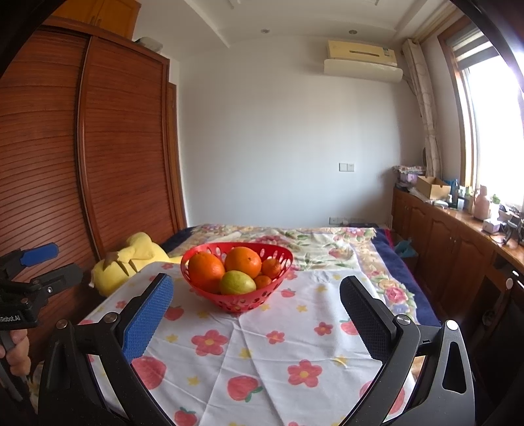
[request] Measure the width of the yellow-green fruit at (236, 282) from the image. A rough figure will do.
[reply] Around 44 mm.
[request] Please report the distance between the lens and the strawberry-print cloth at (262, 354). A rough figure will do.
[reply] Around 288 mm.
[request] Tell which is farther away: the yellow plush toy at (131, 262) or the floral bedspread at (327, 242).
[reply] The floral bedspread.
[request] How far away does the yellow-green fruit at (236, 282) sit from the point where this was shot? A rough figure will do.
[reply] Around 338 mm.
